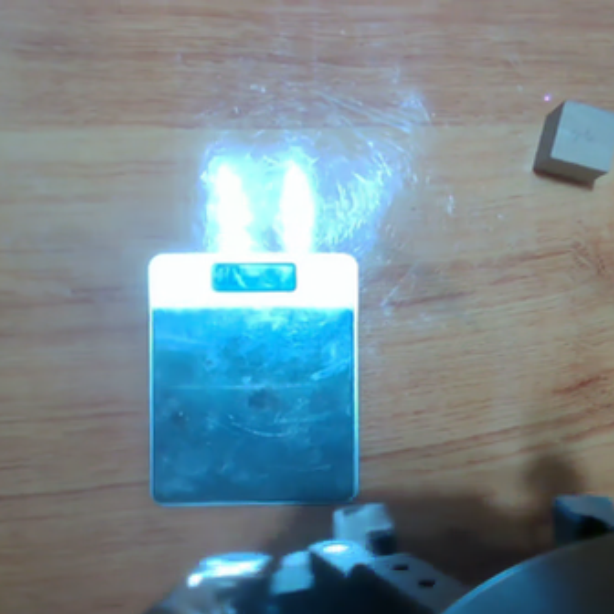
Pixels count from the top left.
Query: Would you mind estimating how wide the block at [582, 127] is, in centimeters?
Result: About 3.4 centimeters
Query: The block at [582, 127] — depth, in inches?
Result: About 15.9 inches
